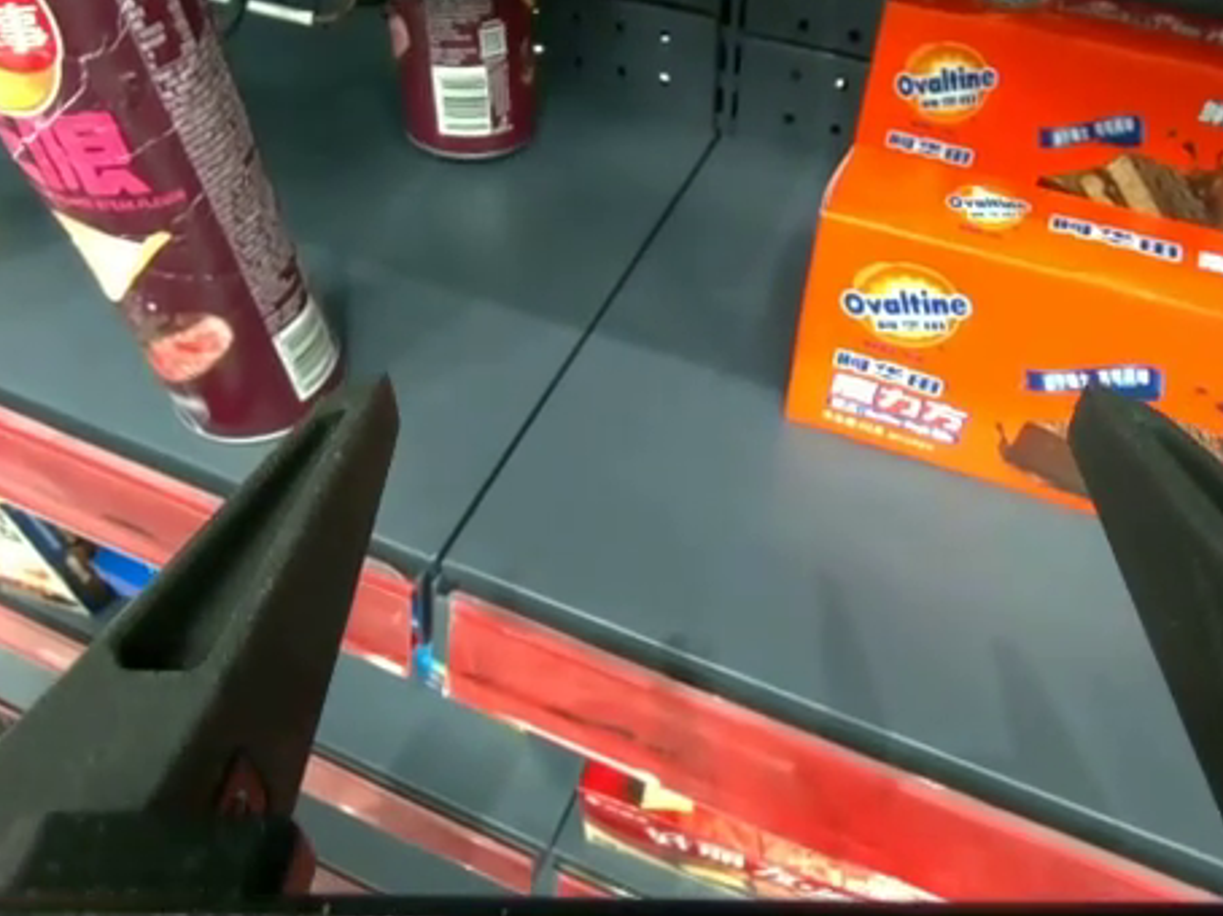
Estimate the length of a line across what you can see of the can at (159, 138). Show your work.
Real span: about 6.2 cm
Edge pixels: (51, 210), (235, 88)
Apparent span = sqrt((235 - 51)^2 + (210 - 88)^2) = 221 px
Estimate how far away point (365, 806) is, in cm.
65.9
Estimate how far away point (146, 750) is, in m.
0.068
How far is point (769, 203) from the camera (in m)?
0.421
